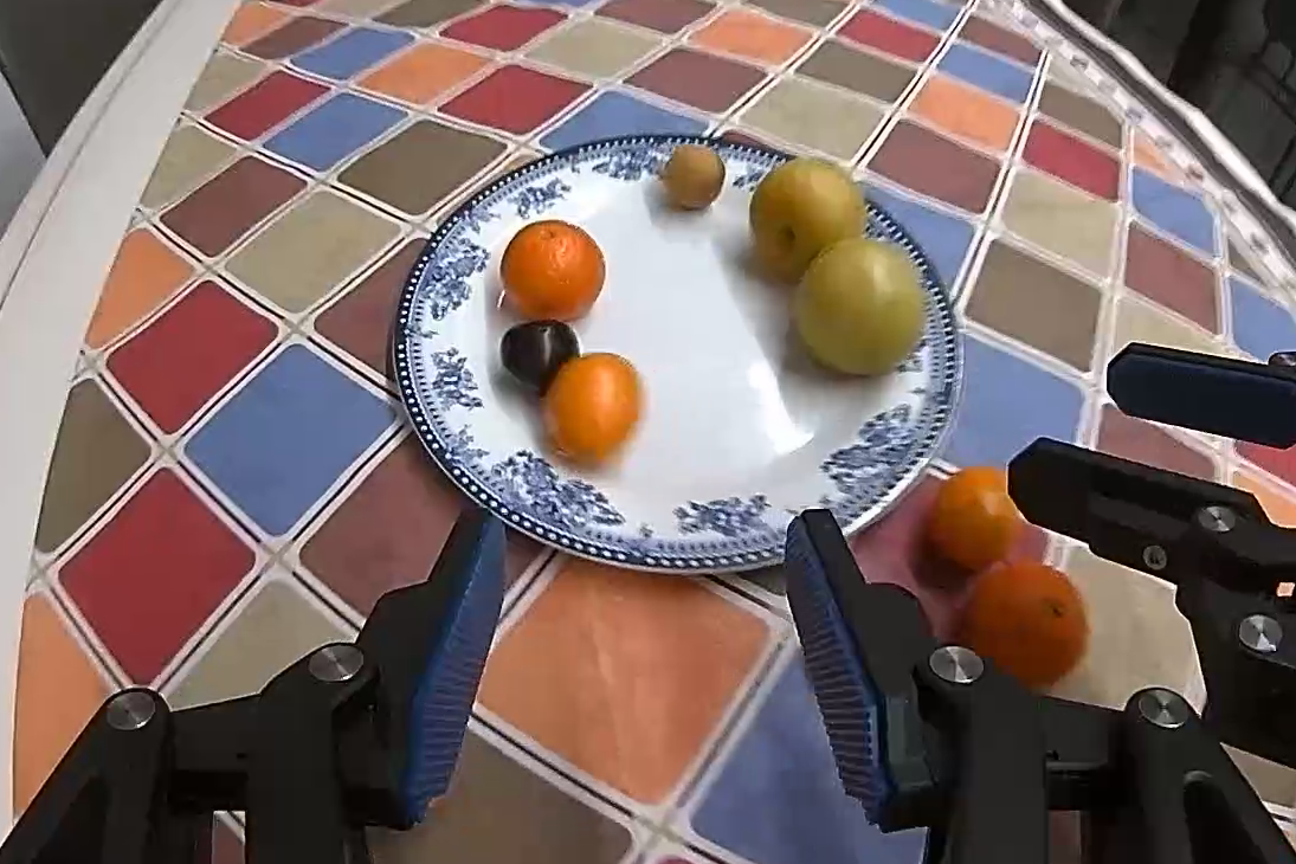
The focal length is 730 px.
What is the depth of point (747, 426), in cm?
25.3
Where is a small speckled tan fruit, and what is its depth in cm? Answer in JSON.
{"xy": [696, 171], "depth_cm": 31.4}
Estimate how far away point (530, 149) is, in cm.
36.5
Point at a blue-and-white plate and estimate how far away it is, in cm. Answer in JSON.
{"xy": [748, 438], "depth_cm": 25.0}
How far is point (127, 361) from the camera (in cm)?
26.8
